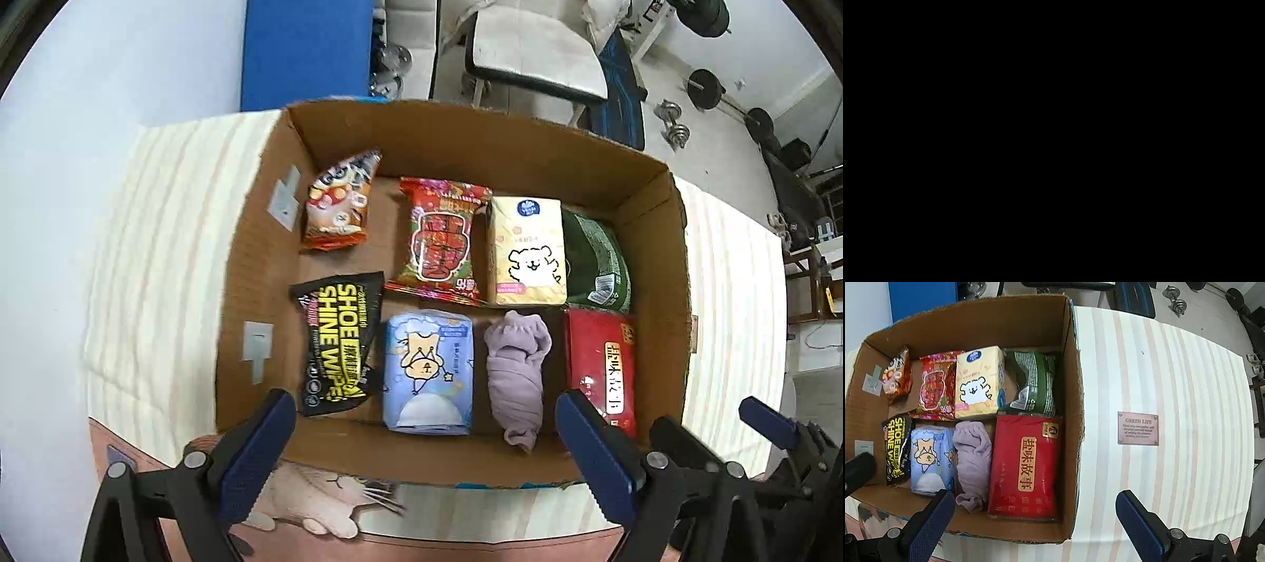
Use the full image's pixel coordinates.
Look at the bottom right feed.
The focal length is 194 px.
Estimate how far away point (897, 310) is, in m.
0.489
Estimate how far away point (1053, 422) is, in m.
0.212
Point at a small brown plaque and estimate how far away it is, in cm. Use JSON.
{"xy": [1138, 428], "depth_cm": 25.6}
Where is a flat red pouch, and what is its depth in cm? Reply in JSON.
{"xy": [1026, 468], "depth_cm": 19.0}
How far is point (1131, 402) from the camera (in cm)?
26.0
